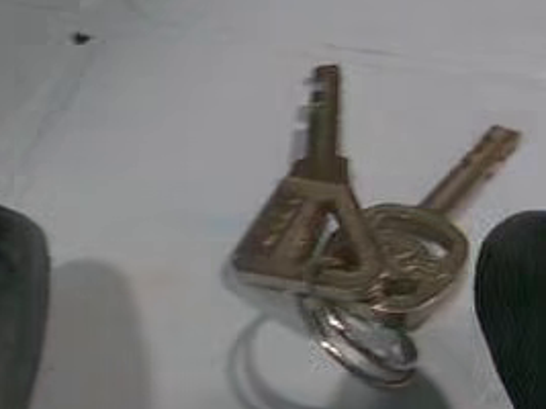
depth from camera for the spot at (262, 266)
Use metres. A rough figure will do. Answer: Close to 0.12 m.
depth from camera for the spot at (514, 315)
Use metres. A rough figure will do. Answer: Close to 0.10 m.
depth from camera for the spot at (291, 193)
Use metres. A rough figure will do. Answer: Close to 0.13 m.
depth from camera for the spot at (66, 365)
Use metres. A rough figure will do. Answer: Close to 0.10 m.
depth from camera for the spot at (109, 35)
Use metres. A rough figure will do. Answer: Close to 0.15 m.
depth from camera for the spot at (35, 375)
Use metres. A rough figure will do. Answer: Close to 0.10 m.
